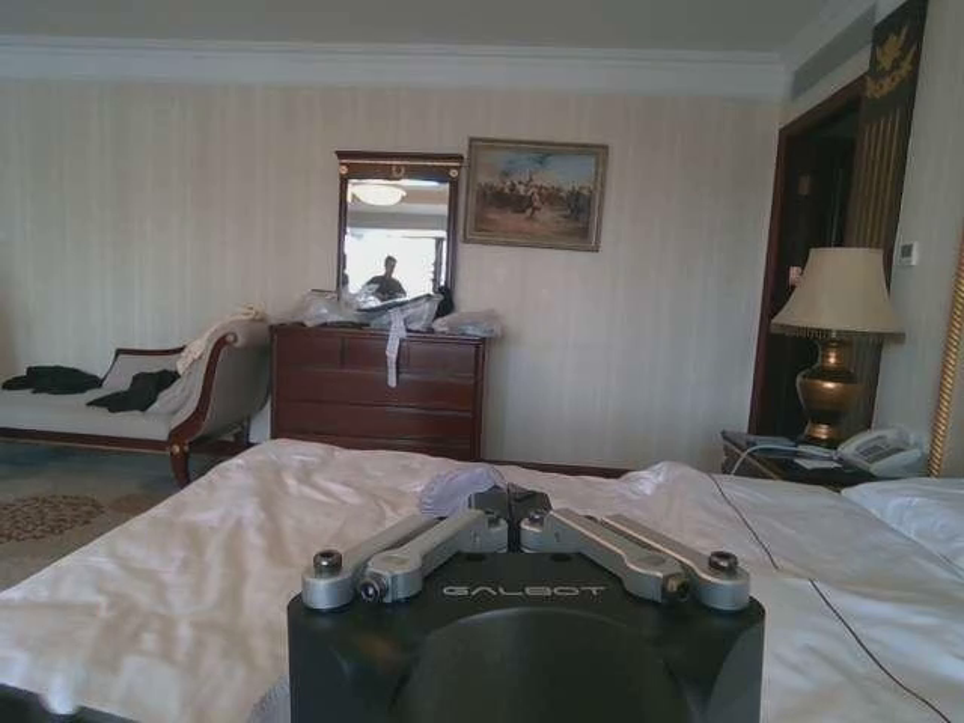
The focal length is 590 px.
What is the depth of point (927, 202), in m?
2.063
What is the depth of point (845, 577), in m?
0.954
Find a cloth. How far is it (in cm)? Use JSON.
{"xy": [48, 380], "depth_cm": 358.5}
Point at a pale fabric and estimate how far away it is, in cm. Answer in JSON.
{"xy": [155, 624], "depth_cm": 79.0}
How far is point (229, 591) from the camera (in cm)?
89.3
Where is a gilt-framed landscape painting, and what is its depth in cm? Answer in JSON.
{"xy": [533, 189], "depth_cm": 347.8}
